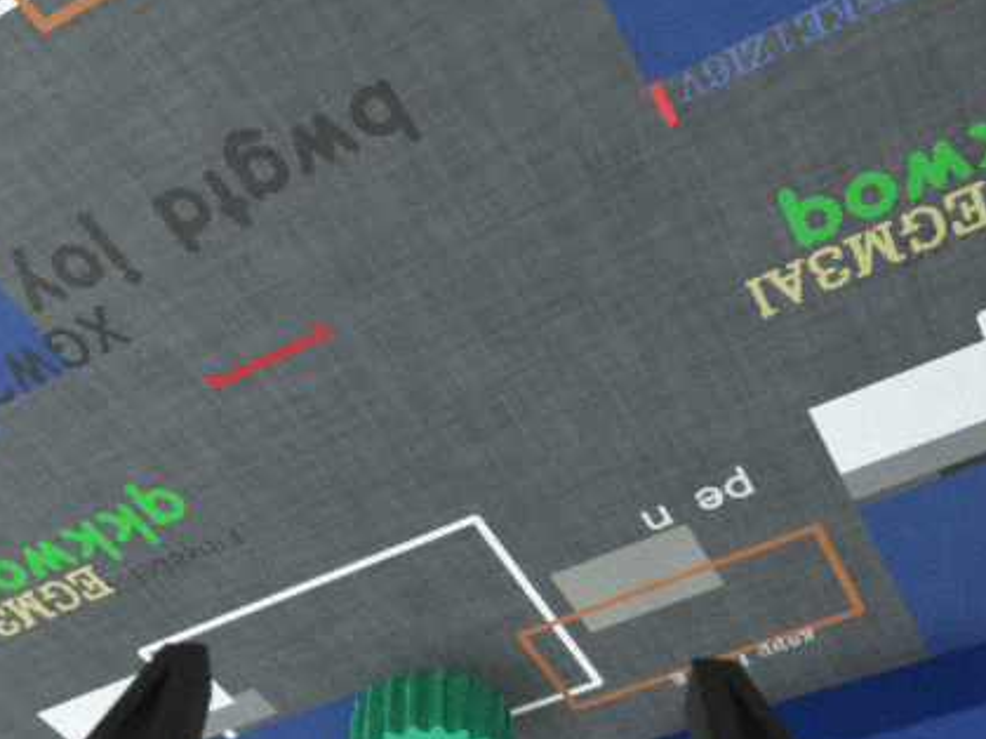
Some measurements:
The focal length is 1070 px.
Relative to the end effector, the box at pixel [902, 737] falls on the right.
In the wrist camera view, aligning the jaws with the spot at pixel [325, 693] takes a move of 5cm to the left and 23cm down.
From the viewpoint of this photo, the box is 36cm away.
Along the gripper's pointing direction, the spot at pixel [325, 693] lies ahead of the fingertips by 18cm.
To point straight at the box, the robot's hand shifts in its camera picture down.
